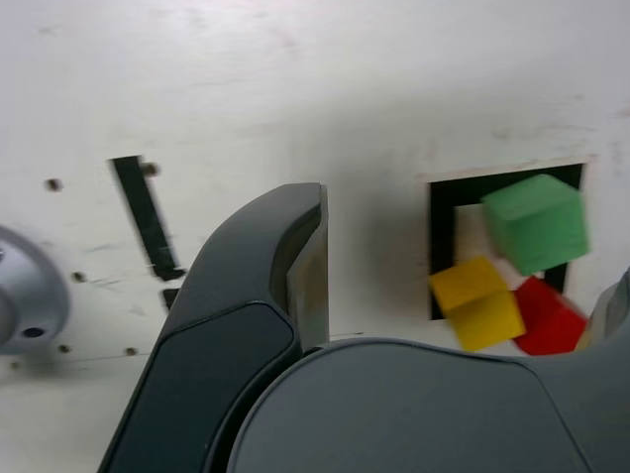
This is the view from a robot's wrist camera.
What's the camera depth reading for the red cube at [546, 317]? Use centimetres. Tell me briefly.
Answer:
About 23.9 cm from the camera.
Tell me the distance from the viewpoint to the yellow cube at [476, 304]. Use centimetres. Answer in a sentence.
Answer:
The camera is 23.4 cm from the yellow cube at [476, 304].
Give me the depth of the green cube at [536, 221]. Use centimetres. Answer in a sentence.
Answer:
It's 21.0 cm away.
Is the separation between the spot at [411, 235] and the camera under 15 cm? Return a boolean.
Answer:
False
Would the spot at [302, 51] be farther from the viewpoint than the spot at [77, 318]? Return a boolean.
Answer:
False
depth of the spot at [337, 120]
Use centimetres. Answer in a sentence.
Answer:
I'd say 22.5 cm.
